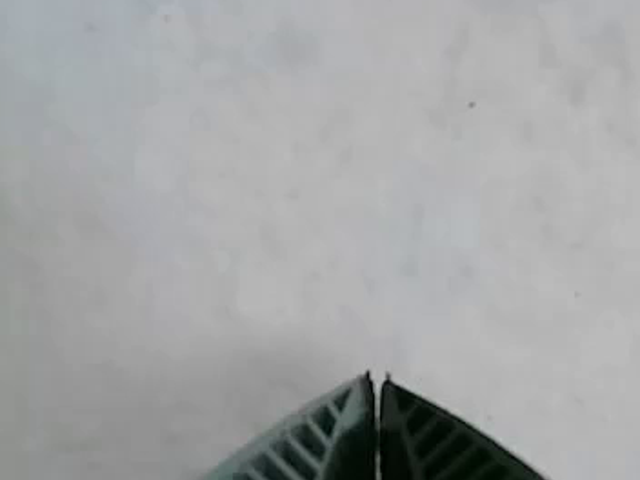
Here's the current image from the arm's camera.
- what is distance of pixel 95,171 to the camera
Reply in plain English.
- Estimated at 17cm.
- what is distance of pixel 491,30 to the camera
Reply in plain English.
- Estimated at 15cm.
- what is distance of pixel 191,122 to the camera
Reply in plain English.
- Estimated at 17cm.
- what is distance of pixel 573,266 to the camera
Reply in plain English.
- Estimated at 14cm.
